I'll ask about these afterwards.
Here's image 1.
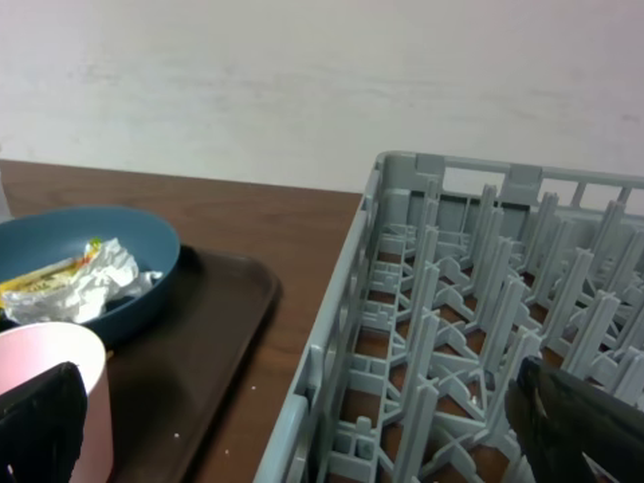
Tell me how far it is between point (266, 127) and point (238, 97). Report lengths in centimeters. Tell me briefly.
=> Close to 5.3 cm.
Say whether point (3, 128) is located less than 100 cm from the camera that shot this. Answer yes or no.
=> Yes.
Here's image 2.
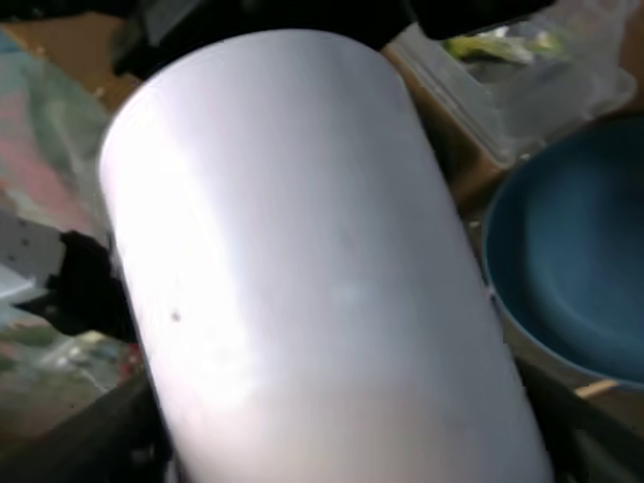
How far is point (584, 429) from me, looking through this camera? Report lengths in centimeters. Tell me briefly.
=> I'd estimate 6.4 cm.
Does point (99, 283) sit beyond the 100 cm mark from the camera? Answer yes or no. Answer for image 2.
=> No.
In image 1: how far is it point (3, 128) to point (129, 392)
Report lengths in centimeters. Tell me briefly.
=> Just about 57.6 cm.
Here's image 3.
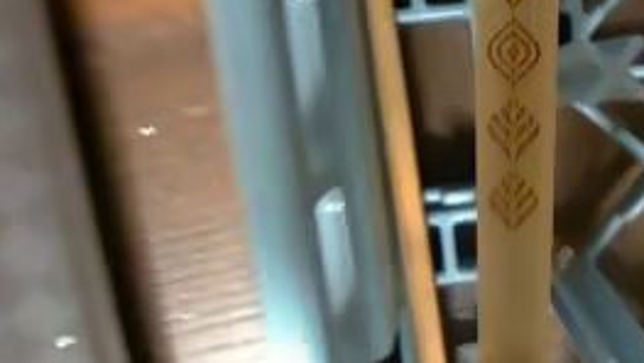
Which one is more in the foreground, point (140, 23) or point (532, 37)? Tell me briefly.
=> I'd say point (532, 37).
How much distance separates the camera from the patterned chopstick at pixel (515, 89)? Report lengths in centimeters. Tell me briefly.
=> Estimated at 7.6 cm.
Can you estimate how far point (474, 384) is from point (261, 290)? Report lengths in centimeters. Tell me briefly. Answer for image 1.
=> Looks like 19.6 cm.
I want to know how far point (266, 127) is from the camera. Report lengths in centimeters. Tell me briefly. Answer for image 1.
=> The camera is 58.5 cm from point (266, 127).
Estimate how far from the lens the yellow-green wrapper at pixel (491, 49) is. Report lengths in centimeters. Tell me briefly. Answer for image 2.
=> Roughly 41.7 cm from the viewpoint.
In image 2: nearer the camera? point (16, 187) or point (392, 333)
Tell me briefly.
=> That would be point (392, 333).
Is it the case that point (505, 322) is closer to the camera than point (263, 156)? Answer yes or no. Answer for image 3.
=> Yes.
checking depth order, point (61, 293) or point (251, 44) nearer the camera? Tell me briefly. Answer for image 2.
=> Point (251, 44) is in front.
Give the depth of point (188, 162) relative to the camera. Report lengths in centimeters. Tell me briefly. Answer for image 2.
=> Point (188, 162) sits about 7.4 cm away.
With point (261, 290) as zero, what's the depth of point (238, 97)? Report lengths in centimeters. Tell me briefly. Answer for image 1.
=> 16.4 cm farther.
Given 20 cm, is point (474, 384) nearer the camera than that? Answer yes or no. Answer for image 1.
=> No.
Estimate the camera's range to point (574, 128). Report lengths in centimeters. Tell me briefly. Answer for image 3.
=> The depth is 20.2 cm.
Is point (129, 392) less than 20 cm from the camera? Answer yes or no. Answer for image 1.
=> No.
